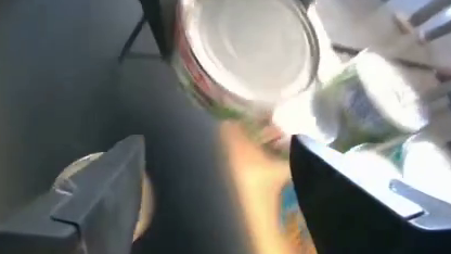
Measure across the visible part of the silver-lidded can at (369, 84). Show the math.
Actual size ≈ 8.2 cm
Opposite edges: (362, 52), (383, 141)
Apparent size = √((383 − 362)² + (141 − 52)²) = 91 px
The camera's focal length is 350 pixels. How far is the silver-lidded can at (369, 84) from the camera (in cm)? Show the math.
Depth = focal length × actual size ÷ apparent size = 350 × 8.2 ÷ 91 = 31.5 cm
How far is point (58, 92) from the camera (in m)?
0.382
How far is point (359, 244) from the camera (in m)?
0.072
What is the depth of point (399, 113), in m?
0.303
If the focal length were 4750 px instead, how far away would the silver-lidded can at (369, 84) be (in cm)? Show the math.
Depth = focal length × actual size ÷ apparent size = 4750 × 8.2 ÷ 91 = 428.0 cm
